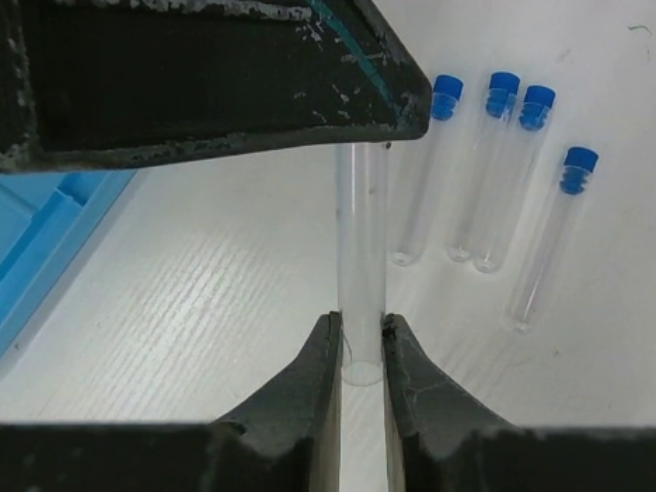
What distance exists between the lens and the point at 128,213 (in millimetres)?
252

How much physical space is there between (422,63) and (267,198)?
92 mm

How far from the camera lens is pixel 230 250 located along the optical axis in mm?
247

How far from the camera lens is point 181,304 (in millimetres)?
248

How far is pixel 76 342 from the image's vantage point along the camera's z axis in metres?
0.25

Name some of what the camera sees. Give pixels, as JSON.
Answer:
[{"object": "clear tube", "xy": [360, 234]}]

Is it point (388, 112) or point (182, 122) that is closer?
point (182, 122)

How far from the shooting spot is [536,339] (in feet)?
0.77

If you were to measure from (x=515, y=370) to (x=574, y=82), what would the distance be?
0.434ft

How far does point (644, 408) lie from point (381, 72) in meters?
0.20

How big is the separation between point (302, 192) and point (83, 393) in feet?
0.43

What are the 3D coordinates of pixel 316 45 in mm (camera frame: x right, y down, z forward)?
(-2, -37, 103)

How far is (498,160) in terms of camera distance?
0.788 ft

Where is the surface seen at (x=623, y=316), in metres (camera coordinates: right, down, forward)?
(0.131, 0.031, 0.232)

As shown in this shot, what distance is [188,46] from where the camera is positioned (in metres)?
0.09

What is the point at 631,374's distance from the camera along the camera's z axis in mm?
230

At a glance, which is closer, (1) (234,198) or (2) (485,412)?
(2) (485,412)
